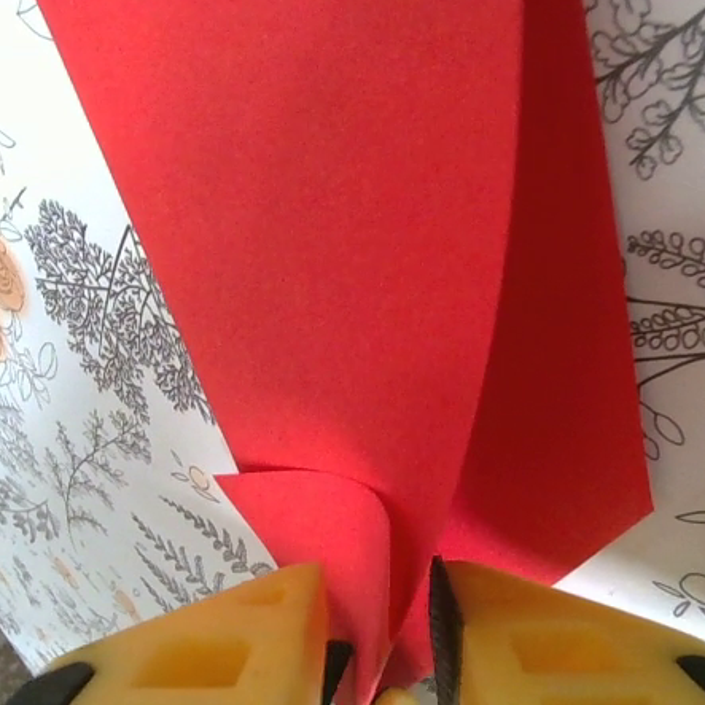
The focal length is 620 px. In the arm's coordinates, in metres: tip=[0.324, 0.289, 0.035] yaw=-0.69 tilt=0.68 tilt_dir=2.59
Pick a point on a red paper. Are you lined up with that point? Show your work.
Red paper: pixel (357, 161)
Spot straight below the gripper: (440, 525)
Gap right in the image ≈ -0.019 m
Gap up in the image ≈ 0.057 m
Image right, in the arm's axes = (cos(yaw), sin(yaw)) = (cos(-0.69), sin(-0.69)) = (0.771, -0.637)
Image up, in the arm's axes = (-sin(yaw), cos(yaw)) = (0.637, 0.771)
Move = gap right × image right + gap up × image up = -0.019 × (0.771, -0.637) + 0.057 × (0.637, 0.771) = (0.022, 0.056) m
New position = tip + move = (0.324, 0.289) + (0.022, 0.056) = (0.346, 0.345) m
Length of the move = √(0.022² + 0.056²) = 0.060 m
Lined up (within 0.02 m)? 0.060 ≥ 0.02, so no
